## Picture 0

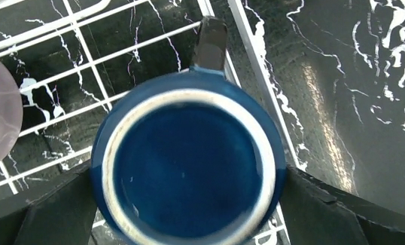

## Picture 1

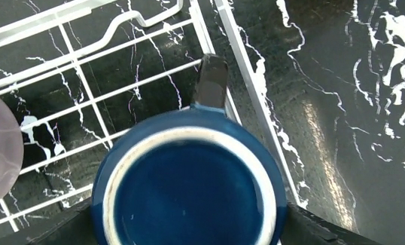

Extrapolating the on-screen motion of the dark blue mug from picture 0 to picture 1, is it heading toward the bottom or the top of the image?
The bottom

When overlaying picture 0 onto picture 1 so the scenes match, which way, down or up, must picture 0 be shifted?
Down

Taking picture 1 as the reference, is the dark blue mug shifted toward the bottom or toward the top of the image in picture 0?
Toward the top

